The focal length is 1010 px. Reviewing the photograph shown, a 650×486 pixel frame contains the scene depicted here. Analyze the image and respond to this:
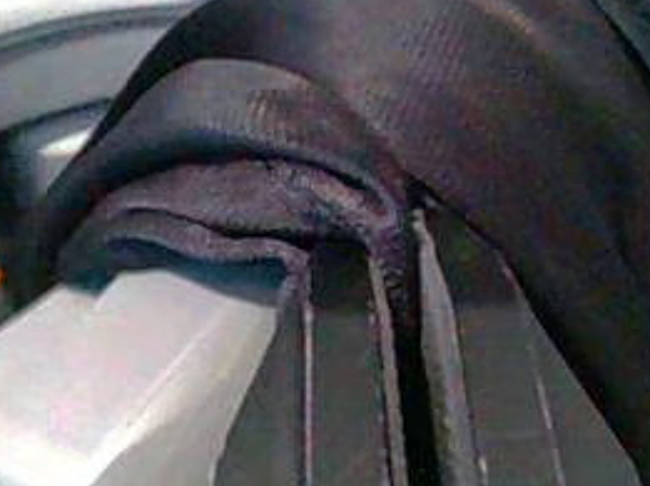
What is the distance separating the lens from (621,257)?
0.384 feet

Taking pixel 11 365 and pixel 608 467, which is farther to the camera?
pixel 11 365

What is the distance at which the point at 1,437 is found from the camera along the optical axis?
11.0cm

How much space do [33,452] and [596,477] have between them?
2.34 inches

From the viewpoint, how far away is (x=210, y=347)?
109 mm

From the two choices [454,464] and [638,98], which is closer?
[454,464]

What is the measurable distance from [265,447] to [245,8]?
67mm

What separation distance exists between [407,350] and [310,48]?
3.9 cm

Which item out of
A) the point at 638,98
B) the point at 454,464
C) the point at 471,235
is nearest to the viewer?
the point at 454,464

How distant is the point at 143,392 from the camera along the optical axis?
106 mm

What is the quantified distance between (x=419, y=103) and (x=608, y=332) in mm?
31

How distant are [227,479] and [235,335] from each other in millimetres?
37

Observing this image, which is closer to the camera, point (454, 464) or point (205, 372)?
point (454, 464)

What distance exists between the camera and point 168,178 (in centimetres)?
11.6

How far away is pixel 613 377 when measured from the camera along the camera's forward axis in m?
0.11

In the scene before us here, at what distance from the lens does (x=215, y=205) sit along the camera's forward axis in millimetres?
110

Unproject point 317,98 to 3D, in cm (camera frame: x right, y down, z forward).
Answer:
(-0.1, -1.6, 10.9)

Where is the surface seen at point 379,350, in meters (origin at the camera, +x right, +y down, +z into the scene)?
(0.004, 0.008, 0.083)

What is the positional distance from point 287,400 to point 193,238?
0.125 feet

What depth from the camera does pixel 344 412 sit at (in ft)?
0.25

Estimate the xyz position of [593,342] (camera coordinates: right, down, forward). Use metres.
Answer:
(0.027, 0.010, 0.107)

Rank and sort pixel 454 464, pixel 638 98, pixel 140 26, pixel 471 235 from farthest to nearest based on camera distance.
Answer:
1. pixel 140 26
2. pixel 638 98
3. pixel 471 235
4. pixel 454 464

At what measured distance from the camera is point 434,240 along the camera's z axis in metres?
0.10
